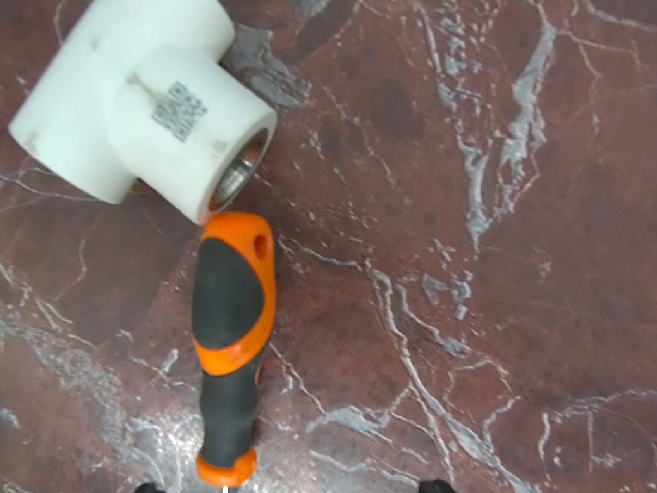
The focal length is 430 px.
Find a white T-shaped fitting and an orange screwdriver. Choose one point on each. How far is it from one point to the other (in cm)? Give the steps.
White T-shaped fitting: pixel (134, 107), depth ≈ 10.8 cm
Orange screwdriver: pixel (235, 268), depth ≈ 12.2 cm
Difference across the image ≈ 4.5 cm
Depth difference = 12.2 - 10.8 = 1.4 cm
Distance = √(difference across the image² + depth difference²) = √(4.5² + 1.4²) = 4.7 cm
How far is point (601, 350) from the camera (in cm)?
13.8
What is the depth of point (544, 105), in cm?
13.5
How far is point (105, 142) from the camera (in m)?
0.114
